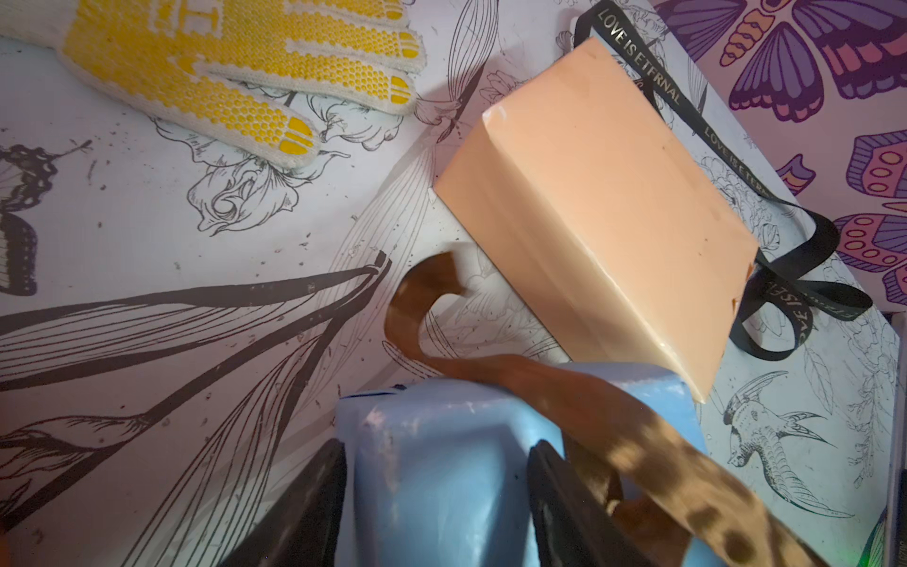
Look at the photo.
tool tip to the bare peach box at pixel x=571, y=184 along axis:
9.6 centimeters
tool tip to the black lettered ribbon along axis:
19.2 centimeters
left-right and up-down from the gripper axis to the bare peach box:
Right by 6.6 centimeters and up by 5.6 centimeters
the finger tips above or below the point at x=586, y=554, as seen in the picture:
Above
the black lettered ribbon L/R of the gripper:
Right
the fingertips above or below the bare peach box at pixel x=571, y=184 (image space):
Below
